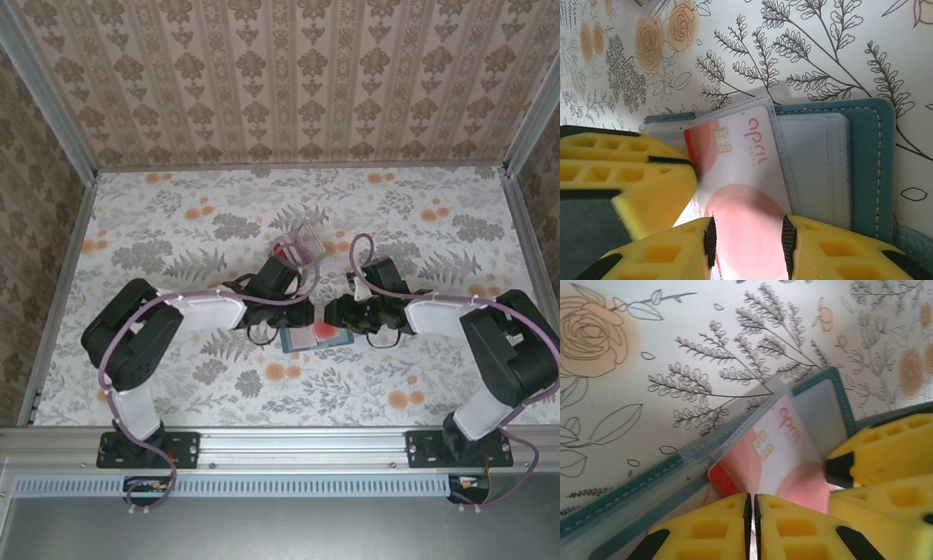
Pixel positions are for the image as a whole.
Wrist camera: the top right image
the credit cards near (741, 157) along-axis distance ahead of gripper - 2.0 cm
